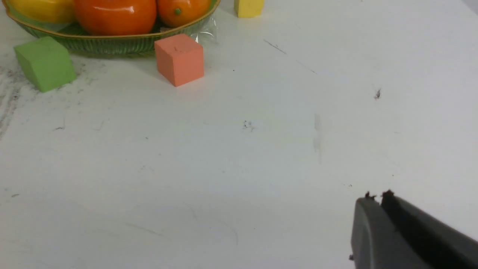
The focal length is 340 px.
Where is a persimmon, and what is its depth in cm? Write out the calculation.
Position in the image: (178, 11)
Endpoints: (158, 13), (205, 13)
Apparent size = 205 - 158 = 47 px
Actual size ~ 5.3 cm
Distance = focal length * actual size / apparent size = 340 * 5.3 / 47 = 38.3 cm
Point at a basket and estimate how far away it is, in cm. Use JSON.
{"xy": [82, 43], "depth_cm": 34.0}
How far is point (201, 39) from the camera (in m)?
0.42
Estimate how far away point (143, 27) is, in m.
0.37
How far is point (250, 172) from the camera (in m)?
0.28
